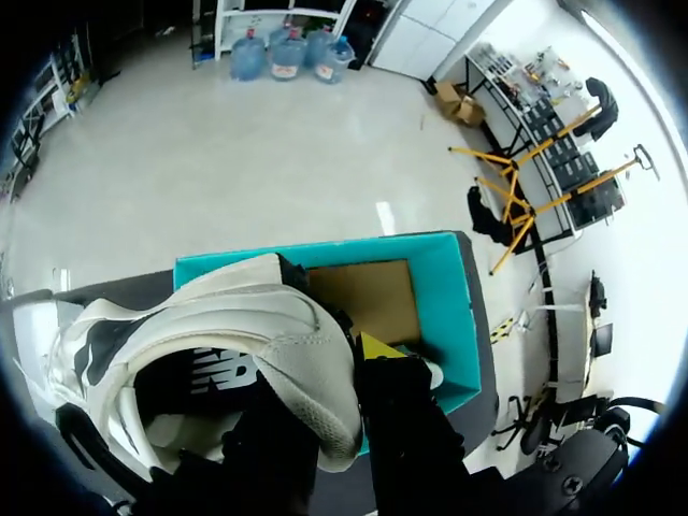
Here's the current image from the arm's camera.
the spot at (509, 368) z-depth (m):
1.52
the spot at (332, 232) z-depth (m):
1.32
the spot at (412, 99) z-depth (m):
2.00
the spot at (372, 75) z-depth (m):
1.93
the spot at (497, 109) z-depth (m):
1.98
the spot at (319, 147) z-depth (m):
1.45
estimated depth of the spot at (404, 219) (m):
1.51
